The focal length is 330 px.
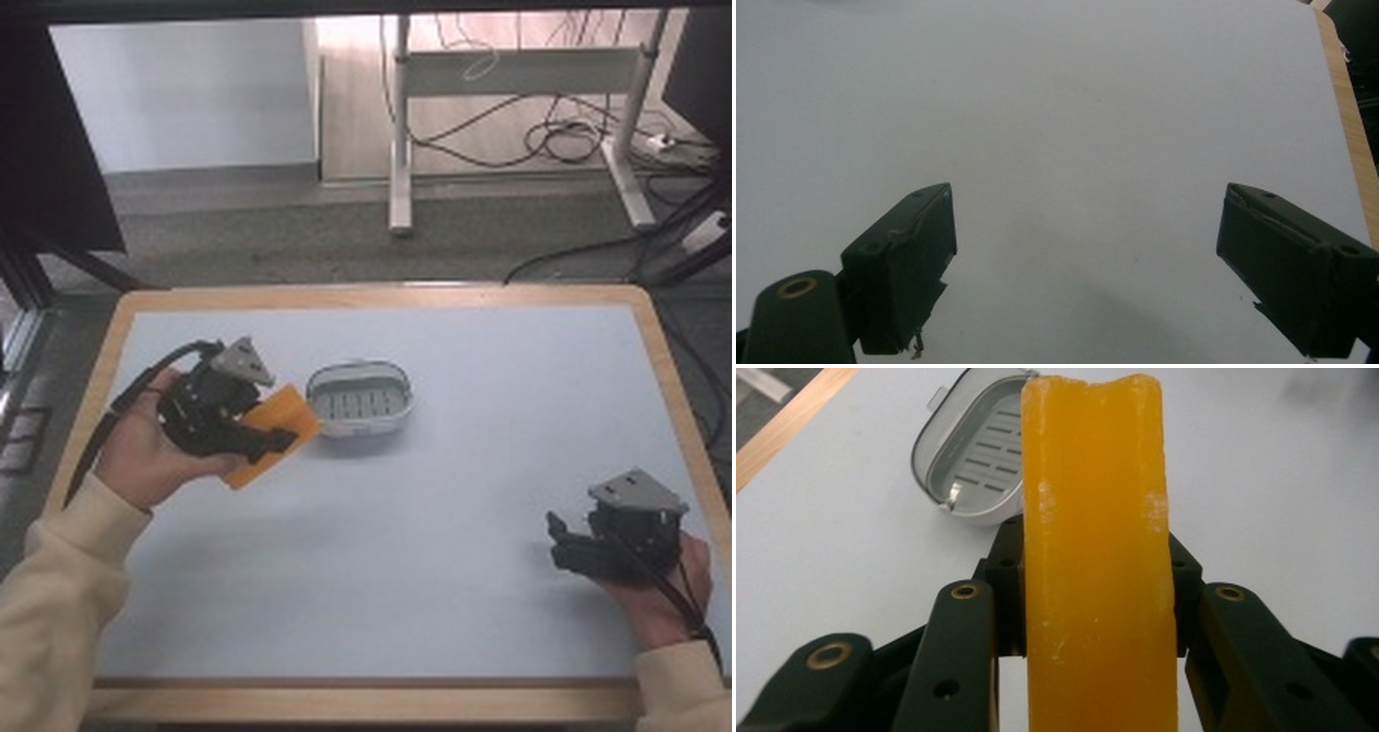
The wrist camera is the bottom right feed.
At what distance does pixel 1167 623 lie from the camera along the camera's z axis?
7.6 centimetres

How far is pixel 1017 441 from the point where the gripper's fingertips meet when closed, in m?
0.168

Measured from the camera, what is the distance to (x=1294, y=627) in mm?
230

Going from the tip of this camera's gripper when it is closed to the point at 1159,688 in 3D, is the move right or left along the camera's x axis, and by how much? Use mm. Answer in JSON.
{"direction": "right", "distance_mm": 19}

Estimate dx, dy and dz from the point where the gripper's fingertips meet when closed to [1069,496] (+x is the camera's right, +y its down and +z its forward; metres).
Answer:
(-0.002, -0.008, -0.030)

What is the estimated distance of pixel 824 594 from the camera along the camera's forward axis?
10.29 inches

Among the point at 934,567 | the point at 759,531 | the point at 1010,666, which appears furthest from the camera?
the point at 759,531

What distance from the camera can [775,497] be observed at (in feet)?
0.962

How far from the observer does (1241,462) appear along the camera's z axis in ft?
0.891

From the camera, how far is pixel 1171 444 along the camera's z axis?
11.05 inches

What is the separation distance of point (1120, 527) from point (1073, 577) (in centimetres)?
1.6

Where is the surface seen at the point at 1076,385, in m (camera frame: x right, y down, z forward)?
(0.005, -0.041, 0.081)

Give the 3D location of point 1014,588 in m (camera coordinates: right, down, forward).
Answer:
(-0.011, 0.010, 0.084)

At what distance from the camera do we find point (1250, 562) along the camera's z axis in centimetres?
24.7

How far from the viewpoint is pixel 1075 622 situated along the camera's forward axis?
75 millimetres

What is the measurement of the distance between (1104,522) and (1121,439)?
21 mm

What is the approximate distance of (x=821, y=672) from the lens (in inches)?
2.16

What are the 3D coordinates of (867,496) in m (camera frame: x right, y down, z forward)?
(-0.167, -0.048, 0.287)

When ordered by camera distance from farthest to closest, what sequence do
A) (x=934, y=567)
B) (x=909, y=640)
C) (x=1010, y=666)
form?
(x=934, y=567) → (x=1010, y=666) → (x=909, y=640)

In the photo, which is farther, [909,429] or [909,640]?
[909,429]

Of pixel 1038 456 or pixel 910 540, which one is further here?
pixel 910 540

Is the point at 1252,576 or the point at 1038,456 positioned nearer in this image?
the point at 1038,456

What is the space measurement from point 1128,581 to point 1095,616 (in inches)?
0.44

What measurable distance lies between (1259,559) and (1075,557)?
22.6 centimetres

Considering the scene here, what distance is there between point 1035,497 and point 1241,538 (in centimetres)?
22.9

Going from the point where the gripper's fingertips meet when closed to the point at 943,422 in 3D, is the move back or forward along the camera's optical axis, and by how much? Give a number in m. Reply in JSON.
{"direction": "forward", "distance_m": 0.133}

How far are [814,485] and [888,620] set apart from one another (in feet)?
0.492
